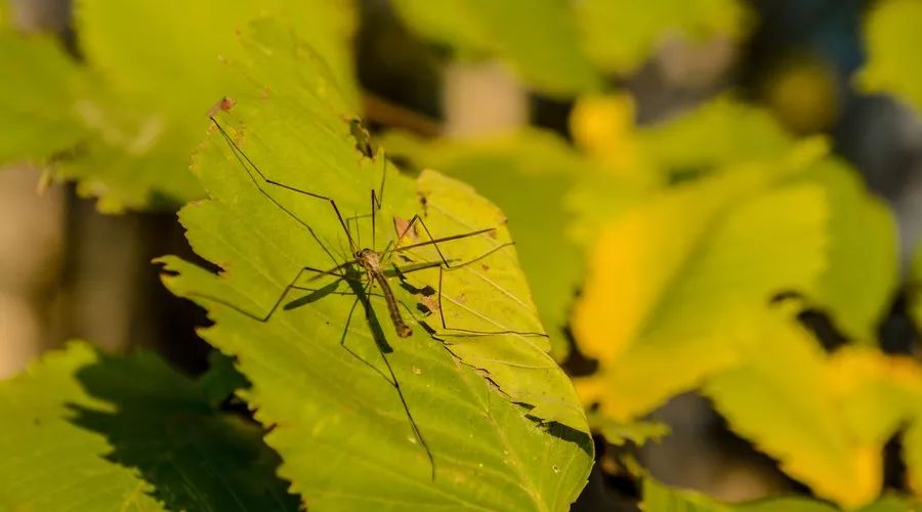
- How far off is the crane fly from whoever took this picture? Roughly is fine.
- 0.19 m.
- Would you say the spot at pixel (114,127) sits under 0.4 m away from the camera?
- Yes.
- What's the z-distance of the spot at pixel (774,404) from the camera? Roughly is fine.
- 0.25 m.
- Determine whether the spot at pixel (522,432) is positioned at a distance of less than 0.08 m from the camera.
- No.
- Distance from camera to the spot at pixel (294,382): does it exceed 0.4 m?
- No.
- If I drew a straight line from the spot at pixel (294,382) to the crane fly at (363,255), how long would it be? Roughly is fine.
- 0.03 m.
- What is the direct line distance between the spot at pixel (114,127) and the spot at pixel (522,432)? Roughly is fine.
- 0.12 m.
